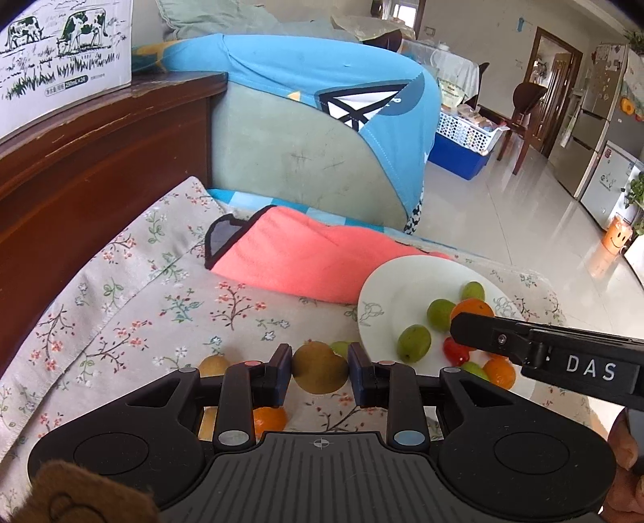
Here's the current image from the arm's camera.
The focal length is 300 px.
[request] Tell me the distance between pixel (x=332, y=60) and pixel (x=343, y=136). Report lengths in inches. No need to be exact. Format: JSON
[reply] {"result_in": 4}
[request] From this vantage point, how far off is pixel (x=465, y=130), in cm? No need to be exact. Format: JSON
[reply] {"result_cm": 142}
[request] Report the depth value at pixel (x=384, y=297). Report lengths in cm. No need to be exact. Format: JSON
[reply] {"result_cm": 29}
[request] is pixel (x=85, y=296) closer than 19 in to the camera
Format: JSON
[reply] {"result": true}
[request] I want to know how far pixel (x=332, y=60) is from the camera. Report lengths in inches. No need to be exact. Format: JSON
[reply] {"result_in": 12}
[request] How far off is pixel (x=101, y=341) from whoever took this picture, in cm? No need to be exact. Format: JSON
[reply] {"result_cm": 22}
